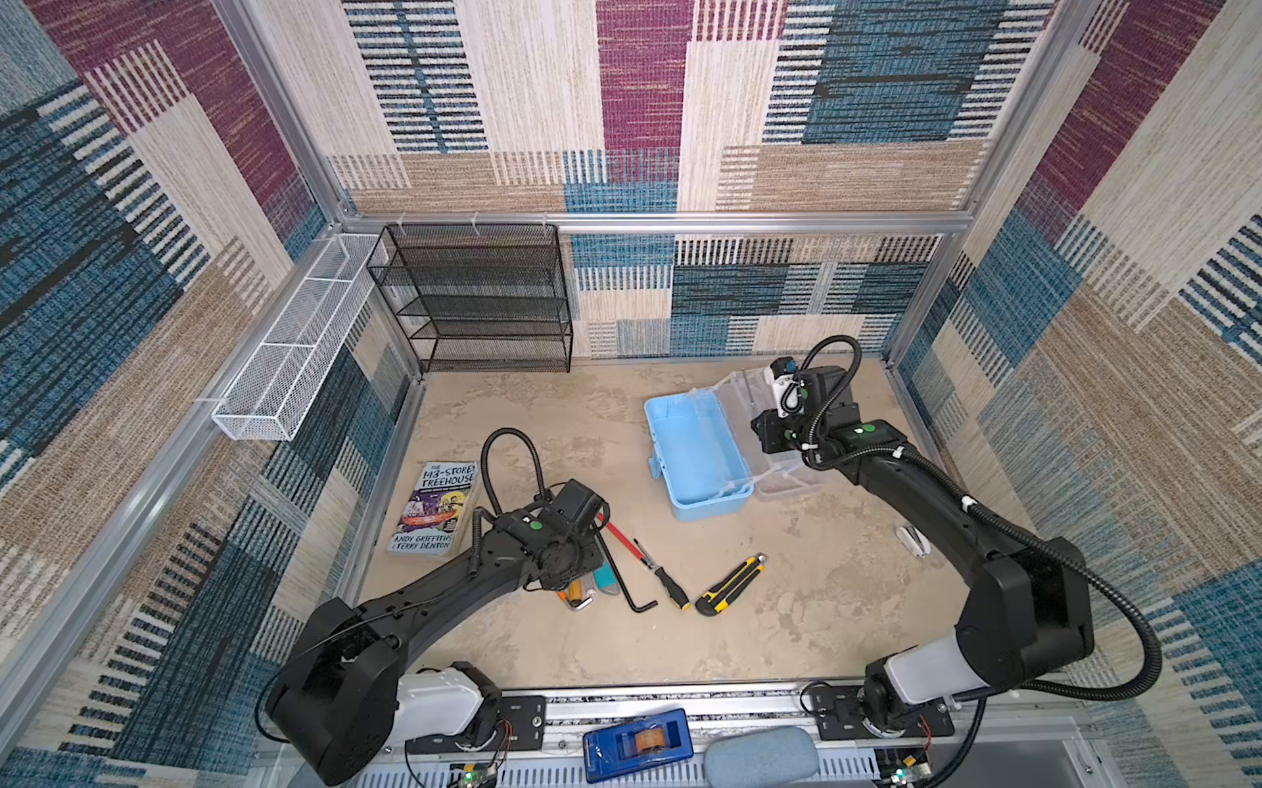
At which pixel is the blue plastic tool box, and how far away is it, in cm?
(702, 469), 105.0 cm
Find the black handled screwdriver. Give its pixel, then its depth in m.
(677, 595), 0.852 m
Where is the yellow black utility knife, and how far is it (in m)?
(717, 597), 0.856 m
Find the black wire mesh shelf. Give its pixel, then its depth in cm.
(504, 309), 116.2 cm
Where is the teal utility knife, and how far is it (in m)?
(606, 580), 0.886 m
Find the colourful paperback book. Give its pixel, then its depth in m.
(438, 505), 0.965 m
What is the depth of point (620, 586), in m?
0.877
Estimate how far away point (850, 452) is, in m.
0.614
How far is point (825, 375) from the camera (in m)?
0.662
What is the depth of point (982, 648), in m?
0.465
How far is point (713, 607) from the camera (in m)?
0.844
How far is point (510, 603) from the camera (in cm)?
87.0
